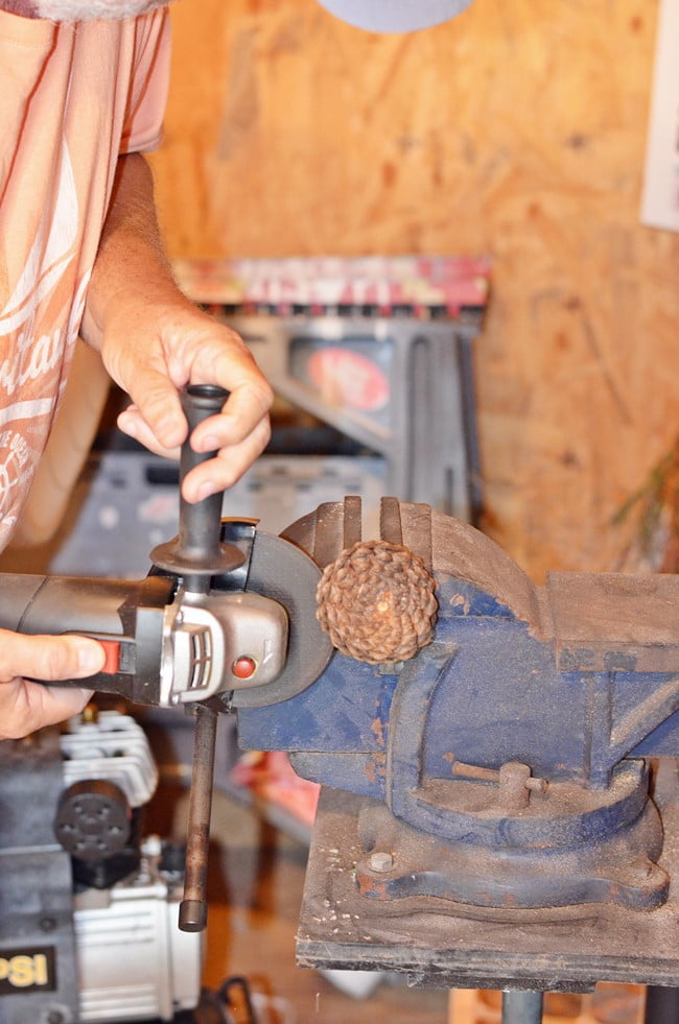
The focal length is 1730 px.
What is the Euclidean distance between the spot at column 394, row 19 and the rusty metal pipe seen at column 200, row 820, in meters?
0.73
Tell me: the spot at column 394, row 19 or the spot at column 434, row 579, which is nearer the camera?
spot at column 434, row 579
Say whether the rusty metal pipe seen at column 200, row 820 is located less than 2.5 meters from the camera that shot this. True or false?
true
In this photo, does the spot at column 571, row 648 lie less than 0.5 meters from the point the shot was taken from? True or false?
false
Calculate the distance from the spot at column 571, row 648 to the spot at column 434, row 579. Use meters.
0.11
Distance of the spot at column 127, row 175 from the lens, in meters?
1.56
